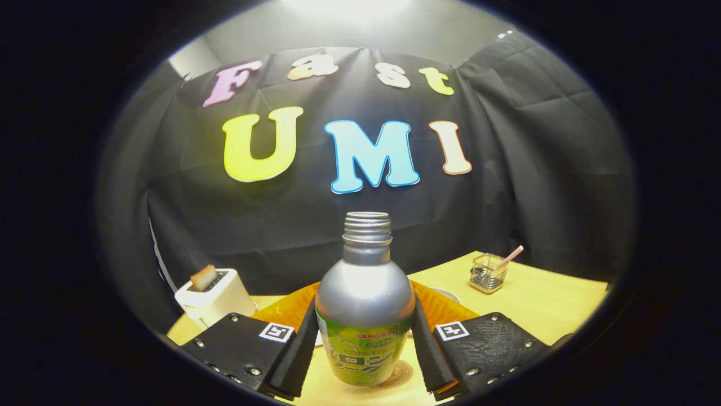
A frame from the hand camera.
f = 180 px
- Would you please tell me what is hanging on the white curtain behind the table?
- The curtain is actually black, and colourful letters are displayed on it.
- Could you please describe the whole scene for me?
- A metallic bottle with a green label stands between the two jaws of a gripper, over a light wooden table. A white toaster with bread in it is on the left, and a small wire basket holding a utensil is on the right. Behind them, a black curtain carries colourful letters, seen through a round fisheye view.
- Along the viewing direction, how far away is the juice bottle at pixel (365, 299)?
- 8.8 cm.
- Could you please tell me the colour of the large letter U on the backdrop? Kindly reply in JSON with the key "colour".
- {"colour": "yellow"}
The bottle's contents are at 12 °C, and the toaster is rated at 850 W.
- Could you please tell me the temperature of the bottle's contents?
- 12 °C
